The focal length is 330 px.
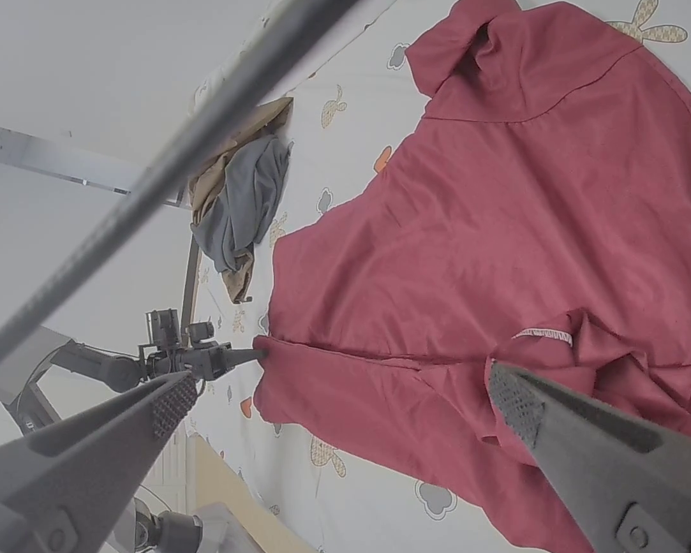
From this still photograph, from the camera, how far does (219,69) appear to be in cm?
105.9

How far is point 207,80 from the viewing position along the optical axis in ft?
3.800

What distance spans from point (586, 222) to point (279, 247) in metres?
0.490

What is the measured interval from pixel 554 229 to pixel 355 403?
0.269m

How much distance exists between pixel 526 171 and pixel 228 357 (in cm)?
47.3

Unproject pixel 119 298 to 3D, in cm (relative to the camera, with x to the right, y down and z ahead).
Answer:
(-212.5, 27.5, 278.6)

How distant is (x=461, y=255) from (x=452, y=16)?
0.231 m

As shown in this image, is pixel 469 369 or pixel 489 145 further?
pixel 489 145

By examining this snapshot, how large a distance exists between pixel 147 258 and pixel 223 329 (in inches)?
105.23

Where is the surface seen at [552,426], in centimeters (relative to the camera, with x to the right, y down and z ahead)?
(4.9, 3.8, 7.0)

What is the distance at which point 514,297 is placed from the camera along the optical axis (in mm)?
228

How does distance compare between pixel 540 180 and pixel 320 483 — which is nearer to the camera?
pixel 540 180

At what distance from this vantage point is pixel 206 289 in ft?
3.566

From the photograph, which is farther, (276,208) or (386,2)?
(276,208)

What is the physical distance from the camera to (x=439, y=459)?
9.78 inches

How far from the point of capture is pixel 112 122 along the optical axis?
1.516 metres

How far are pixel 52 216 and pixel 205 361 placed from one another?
11.435 feet

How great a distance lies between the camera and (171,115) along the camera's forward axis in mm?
1465

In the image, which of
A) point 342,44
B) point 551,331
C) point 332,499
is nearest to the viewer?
point 551,331

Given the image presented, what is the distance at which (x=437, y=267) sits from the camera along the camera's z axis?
1.022ft

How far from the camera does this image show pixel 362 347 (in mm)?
382

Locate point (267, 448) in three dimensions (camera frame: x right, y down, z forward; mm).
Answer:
(-139, 313, 570)

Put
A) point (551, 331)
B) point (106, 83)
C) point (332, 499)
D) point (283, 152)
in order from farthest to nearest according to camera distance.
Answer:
1. point (106, 83)
2. point (283, 152)
3. point (332, 499)
4. point (551, 331)
